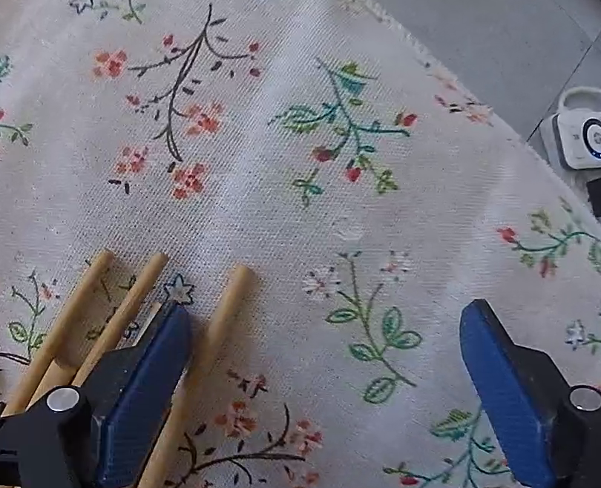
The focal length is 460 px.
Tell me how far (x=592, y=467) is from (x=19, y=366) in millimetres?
143

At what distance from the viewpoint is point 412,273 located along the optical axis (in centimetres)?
12.9

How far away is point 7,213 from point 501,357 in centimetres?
13.9

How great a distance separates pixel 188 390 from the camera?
120 mm

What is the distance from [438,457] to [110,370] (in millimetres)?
99

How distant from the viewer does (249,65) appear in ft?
0.419

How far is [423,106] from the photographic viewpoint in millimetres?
132

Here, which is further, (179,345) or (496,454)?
(496,454)

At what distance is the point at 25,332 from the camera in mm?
117

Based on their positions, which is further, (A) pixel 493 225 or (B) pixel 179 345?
(A) pixel 493 225

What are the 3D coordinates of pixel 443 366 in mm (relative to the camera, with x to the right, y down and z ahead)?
(42, 37, 128)

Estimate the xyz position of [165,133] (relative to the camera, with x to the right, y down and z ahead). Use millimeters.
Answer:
(-39, -31, 125)

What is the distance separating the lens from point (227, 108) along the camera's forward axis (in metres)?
0.127

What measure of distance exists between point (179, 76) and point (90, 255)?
0.191 feet

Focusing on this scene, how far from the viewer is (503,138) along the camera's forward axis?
0.459 ft

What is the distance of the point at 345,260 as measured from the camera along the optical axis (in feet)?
0.417

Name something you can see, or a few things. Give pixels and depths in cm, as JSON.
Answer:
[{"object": "floral tablecloth", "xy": [195, 65], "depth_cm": 12.7}]
